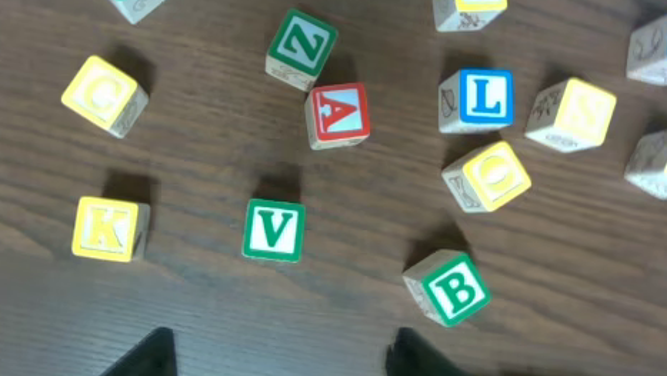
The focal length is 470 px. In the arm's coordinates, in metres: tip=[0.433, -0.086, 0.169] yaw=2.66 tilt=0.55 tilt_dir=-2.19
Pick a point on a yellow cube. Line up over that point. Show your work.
Yellow cube: at (102, 96)
Spot straight below the gripper: (251, 275)
Error right in the image ≈ -0.080 m
Error up in the image ≈ 0.094 m
Image right, in the arm's axes = (cos(yaw), sin(yaw)) = (cos(2.66), sin(2.66)) = (-0.886, 0.463)
Image up, in the arm's axes = (-sin(yaw), cos(yaw)) = (-0.463, -0.886)
Move = error right · image right + error up · image up = -0.080 · (-0.886, 0.463) + 0.094 · (-0.463, -0.886) = (0.027, -0.120) m
New position = tip + move = (0.433, -0.086) + (0.027, -0.120) = (0.460, -0.206) m
Distance to move = √(0.027² + (-0.120)²) = 0.123 m
Lined up before the move (within 0.02 m)? 0.123 ≥ 0.02, so no
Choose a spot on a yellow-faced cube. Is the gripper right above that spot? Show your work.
Yellow-faced cube: at (486, 177)
Spot straight below the gripper: (251, 275)
Error right in the image ≈ 0.125 m
Error up in the image ≈ 0.055 m
Image right, in the arm's axes = (cos(yaw), sin(yaw)) = (cos(2.66), sin(2.66)) = (-0.886, 0.463)
Image up, in the arm's axes = (-sin(yaw), cos(yaw)) = (-0.463, -0.886)
Move = error right · image right + error up · image up = 0.125 · (-0.886, 0.463) + 0.055 · (-0.463, -0.886) = (-0.136, 0.009) m
New position = tip + move = (0.433, -0.086) + (-0.136, 0.009) = (0.297, -0.077) m
Distance to move = √((-0.136)² + 0.009²) = 0.136 m
Lined up (within 0.02 m)? 0.136 ≥ 0.02, so no
